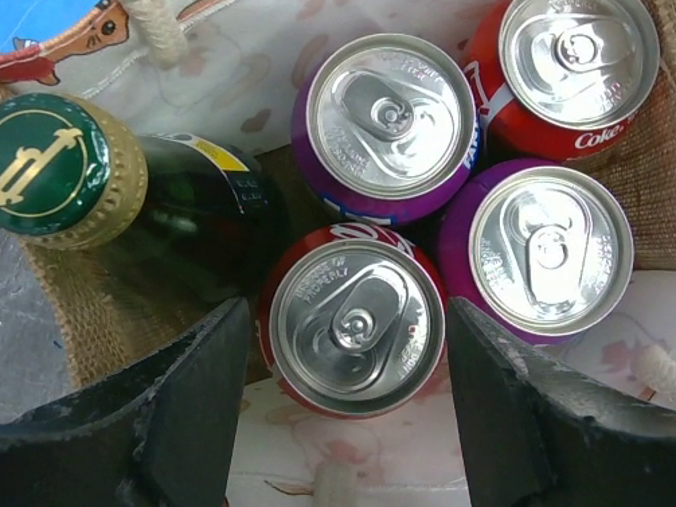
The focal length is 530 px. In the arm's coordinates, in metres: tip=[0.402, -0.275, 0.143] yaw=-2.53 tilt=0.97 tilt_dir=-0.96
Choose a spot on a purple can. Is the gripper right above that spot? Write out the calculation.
Purple can: pixel (386, 137)
Where the gripper would land: (345, 303)
Error right in the image ≈ 0.012 m
Error up in the image ≈ 0.052 m
Image right, in the arm's axes = (cos(yaw), sin(yaw)) = (cos(-2.53), sin(-2.53)) = (-0.819, -0.574)
Image up, in the arm's axes = (-sin(yaw), cos(yaw)) = (0.574, -0.819)
Move = error right × image right + error up × image up = 0.012 × (-0.819, -0.574) + 0.052 × (0.574, -0.819) = (0.020, -0.049) m
New position = tip + move = (0.402, -0.275) + (0.020, -0.049) = (0.422, -0.324) m
Distance to move = √(0.020² + (-0.049)²) = 0.053 m
Lined up (within 0.02 m)? 0.053 ≥ 0.02, so no
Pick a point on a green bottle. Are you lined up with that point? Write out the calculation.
Green bottle: pixel (182, 205)
Where the gripper would land: (345, 303)
Error right in the image ≈ -0.043 m
Error up in the image ≈ 0.026 m
Image right, in the arm's axes = (cos(yaw), sin(yaw)) = (cos(-2.53), sin(-2.53)) = (-0.819, -0.574)
Image up, in the arm's axes = (-sin(yaw), cos(yaw)) = (0.574, -0.819)
Move = error right × image right + error up × image up = -0.043 × (-0.819, -0.574) + 0.026 × (0.574, -0.819) = (0.050, 0.003) m
New position = tip + move = (0.402, -0.275) + (0.050, 0.003) = (0.452, -0.272) m
Distance to move = √(0.050² + 0.003²) = 0.050 m
Lined up (within 0.02 m)? 0.050 ≥ 0.02, so no
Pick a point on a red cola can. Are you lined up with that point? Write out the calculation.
Red cola can: pixel (562, 62)
Where the gripper would land: (345, 303)
Error right in the image ≈ 0.070 m
Error up in the image ≈ 0.078 m
Image right, in the arm's axes = (cos(yaw), sin(yaw)) = (cos(-2.53), sin(-2.53)) = (-0.819, -0.574)
Image up, in the arm's axes = (-sin(yaw), cos(yaw)) = (0.574, -0.819)
Move = error right × image right + error up × image up = 0.070 × (-0.819, -0.574) + 0.078 × (0.574, -0.819) = (-0.013, -0.104) m
New position = tip + move = (0.402, -0.275) + (-0.013, -0.104) = (0.389, -0.379) m
Distance to move = √((-0.013)² + (-0.104)²) = 0.105 m
Lined up (within 0.02 m)? 0.105 ≥ 0.02, so no
